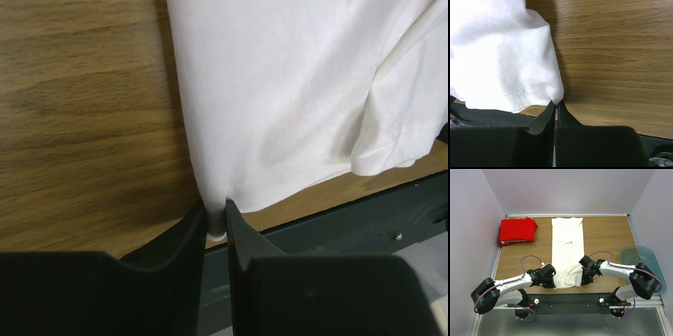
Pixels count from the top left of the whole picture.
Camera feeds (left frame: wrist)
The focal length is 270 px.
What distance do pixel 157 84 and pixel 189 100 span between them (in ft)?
0.044

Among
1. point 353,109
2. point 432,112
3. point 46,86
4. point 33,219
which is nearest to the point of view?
point 46,86

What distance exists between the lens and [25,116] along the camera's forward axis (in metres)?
0.090

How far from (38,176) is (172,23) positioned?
75 millimetres

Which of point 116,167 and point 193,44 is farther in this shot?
point 116,167

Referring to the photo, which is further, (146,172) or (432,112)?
(432,112)

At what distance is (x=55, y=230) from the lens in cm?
12.1

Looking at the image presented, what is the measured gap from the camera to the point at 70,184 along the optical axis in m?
0.111

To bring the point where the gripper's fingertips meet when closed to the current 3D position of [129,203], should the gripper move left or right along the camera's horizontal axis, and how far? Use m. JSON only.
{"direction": "left", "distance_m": 0.039}

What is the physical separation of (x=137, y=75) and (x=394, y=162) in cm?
15.7

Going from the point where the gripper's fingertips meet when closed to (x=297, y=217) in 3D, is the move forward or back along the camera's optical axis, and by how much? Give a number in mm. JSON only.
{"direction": "forward", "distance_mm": 51}

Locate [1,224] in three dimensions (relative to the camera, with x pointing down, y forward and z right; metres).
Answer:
(0.021, 0.109, -0.090)

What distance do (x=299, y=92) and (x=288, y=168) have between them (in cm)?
4.5

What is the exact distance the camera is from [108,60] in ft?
0.297

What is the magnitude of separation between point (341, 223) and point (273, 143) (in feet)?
0.448

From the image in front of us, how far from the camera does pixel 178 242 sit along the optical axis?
8.7 centimetres

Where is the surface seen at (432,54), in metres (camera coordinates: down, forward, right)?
(-0.064, 0.147, 0.112)

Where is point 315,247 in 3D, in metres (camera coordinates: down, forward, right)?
(0.066, 0.239, 0.078)

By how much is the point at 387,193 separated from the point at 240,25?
0.684 ft

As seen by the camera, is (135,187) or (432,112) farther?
(432,112)

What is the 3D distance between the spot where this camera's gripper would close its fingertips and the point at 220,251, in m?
0.051

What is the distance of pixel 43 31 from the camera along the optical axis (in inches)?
3.11

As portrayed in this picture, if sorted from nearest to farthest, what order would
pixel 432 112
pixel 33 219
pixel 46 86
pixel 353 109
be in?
pixel 46 86, pixel 33 219, pixel 353 109, pixel 432 112

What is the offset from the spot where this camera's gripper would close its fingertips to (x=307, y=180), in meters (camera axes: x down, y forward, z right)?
(-0.013, 0.016, 0.056)

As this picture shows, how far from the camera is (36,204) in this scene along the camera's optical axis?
110 mm

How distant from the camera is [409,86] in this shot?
14.5cm

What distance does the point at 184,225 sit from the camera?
10.4cm
